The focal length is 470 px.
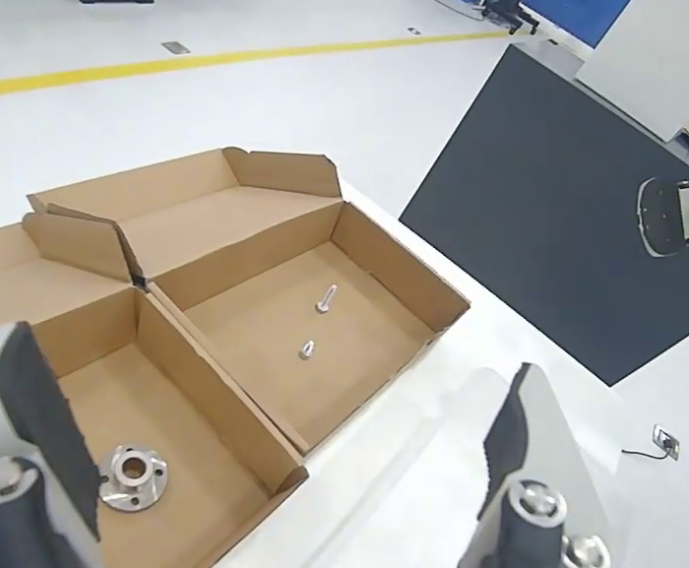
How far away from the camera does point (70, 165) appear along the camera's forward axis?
64.64 inches

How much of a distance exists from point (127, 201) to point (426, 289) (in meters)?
0.41

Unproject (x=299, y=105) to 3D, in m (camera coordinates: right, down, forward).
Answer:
(-0.252, -0.979, 2.712)

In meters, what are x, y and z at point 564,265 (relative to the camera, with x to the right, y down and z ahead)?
(0.549, -0.043, 1.268)

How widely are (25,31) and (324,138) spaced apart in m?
1.52

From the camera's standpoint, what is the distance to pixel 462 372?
611 mm

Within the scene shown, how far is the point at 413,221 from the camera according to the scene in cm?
145.6

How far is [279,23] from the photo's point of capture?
3448mm

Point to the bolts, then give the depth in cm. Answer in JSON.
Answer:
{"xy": [326, 300], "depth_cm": 57.0}

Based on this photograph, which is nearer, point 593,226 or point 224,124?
point 593,226

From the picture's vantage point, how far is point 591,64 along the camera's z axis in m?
1.15

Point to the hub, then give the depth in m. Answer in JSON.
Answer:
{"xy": [137, 478], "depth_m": 0.345}

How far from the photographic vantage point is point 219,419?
1.302ft

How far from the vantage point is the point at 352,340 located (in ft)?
1.85

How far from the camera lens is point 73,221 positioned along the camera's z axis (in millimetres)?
451

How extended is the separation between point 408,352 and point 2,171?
5.217ft

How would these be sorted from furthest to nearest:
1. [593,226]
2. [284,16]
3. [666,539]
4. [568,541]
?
[284,16], [666,539], [593,226], [568,541]

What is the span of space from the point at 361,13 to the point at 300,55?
150.1 cm

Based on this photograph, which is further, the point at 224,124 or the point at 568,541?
the point at 224,124
